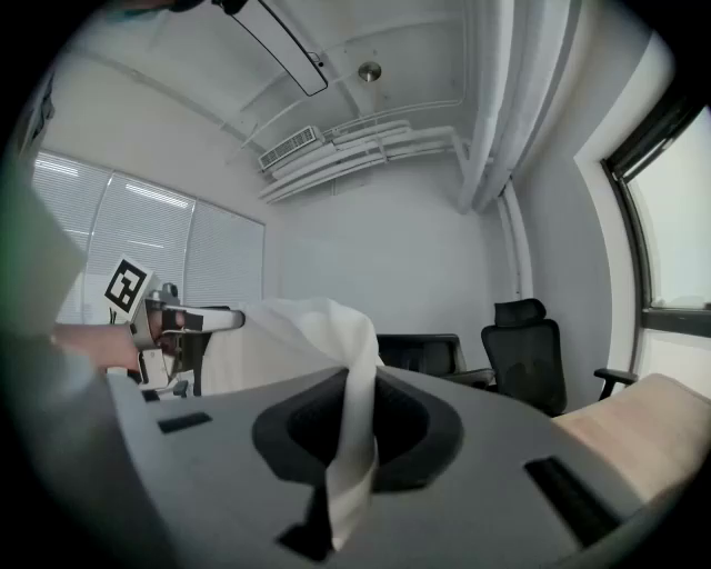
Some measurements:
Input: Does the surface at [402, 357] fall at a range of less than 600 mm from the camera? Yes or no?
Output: Yes.
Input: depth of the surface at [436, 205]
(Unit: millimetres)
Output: The camera is 1803 mm from the surface at [436, 205].
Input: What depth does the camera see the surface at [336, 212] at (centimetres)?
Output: Approximately 232.2 cm.
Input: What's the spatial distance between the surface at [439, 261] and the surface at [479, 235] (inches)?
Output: Approximately 21.9 in.
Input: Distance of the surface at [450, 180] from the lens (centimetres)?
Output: About 174.9 cm from the camera.
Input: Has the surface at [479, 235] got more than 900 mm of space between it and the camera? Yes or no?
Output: Yes.
